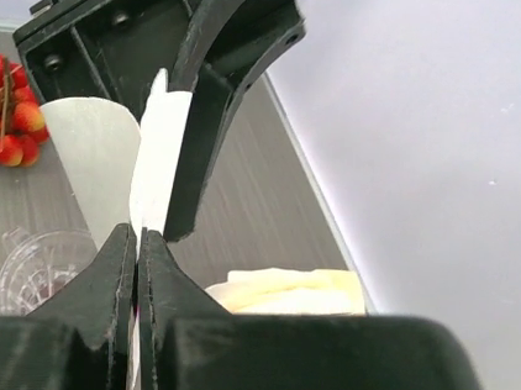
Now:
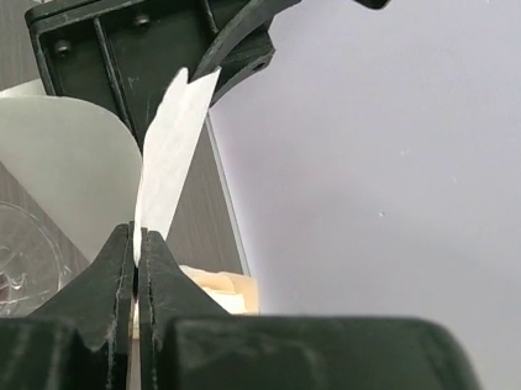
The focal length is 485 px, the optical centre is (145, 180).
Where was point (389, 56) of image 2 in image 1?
[467, 10]
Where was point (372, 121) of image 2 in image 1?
[461, 84]
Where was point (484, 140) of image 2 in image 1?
out of view
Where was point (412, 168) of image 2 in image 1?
[520, 125]
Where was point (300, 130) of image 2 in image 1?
[383, 110]
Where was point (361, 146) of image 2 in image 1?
[454, 113]
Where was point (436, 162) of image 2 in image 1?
out of view
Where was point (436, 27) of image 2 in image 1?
out of view
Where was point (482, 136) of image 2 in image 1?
out of view
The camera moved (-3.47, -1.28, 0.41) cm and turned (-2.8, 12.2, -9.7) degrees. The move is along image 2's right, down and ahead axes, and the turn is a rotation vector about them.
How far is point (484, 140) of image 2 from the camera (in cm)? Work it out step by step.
Match in image 1: out of view, so can't triangulate
Depth ≈ 57.4 cm
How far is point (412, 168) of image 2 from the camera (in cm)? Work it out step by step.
Match in image 1: (520, 125)
Lens distortion: too large to triangulate
Depth ≈ 63.4 cm
